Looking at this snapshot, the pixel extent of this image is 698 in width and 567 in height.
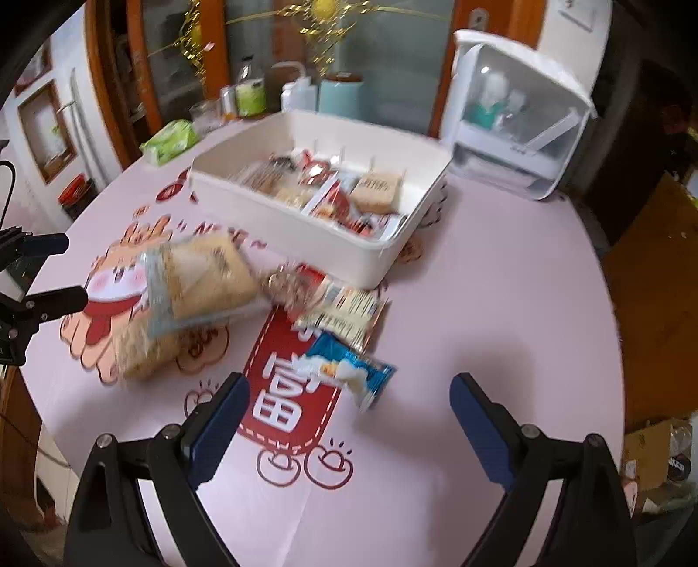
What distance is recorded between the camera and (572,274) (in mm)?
332

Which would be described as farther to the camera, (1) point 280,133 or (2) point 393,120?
(2) point 393,120

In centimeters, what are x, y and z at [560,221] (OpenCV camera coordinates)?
(44.0, -16.5, 40.9)

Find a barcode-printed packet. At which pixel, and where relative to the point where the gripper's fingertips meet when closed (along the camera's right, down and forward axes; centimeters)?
(345, 314), offset (-0.5, -2.3, 12.3)

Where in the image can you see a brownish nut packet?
(288,284)

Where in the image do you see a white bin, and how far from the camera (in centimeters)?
(306,218), 22.5 centimeters

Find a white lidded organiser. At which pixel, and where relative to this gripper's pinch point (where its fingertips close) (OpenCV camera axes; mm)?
(519, 122), offset (295, -345, 186)

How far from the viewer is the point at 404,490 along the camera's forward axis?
18.4 cm

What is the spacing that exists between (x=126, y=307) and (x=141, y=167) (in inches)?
17.85

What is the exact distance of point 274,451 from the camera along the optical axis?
0.20 m

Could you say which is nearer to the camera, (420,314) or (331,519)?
(331,519)

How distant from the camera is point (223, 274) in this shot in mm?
258

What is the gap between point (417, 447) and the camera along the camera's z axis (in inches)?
8.10

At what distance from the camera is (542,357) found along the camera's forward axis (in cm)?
25.5

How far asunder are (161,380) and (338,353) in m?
0.19

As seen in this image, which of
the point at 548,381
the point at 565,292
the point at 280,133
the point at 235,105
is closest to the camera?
the point at 548,381

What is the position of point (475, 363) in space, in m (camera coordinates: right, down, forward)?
(0.130, 0.065, 0.250)

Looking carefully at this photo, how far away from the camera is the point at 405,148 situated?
0.35 metres

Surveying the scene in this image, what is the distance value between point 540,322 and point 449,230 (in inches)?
7.12

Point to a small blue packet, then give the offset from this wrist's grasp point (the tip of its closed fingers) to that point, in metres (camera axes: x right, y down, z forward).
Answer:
[349,367], offset (-0.001, 0.019, 0.087)

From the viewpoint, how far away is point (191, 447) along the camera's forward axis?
61mm

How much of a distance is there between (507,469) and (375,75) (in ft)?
2.36

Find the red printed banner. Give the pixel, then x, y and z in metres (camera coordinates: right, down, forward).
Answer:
(284,393), at (-0.059, 0.084, 0.226)
